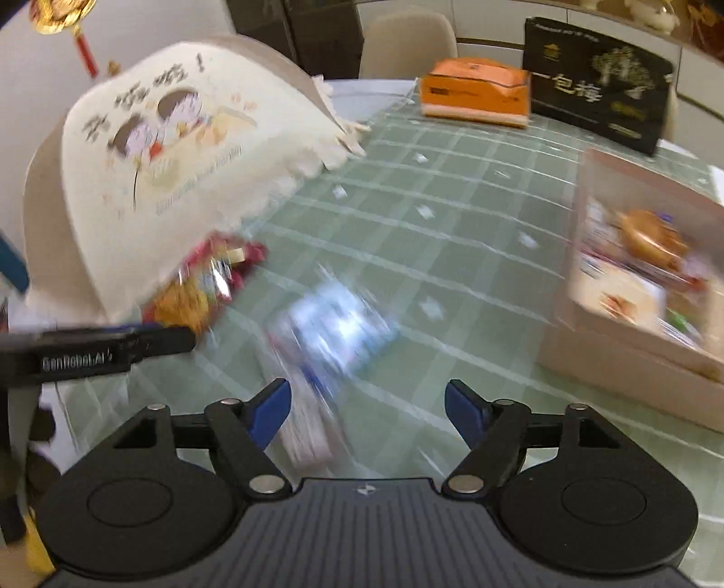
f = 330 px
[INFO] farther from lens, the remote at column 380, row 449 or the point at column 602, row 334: not in frame
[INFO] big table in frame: yes
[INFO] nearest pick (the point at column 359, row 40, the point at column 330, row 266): the point at column 330, row 266
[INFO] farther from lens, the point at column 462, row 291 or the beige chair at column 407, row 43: the beige chair at column 407, row 43
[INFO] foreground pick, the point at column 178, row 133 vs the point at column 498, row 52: the point at column 178, row 133
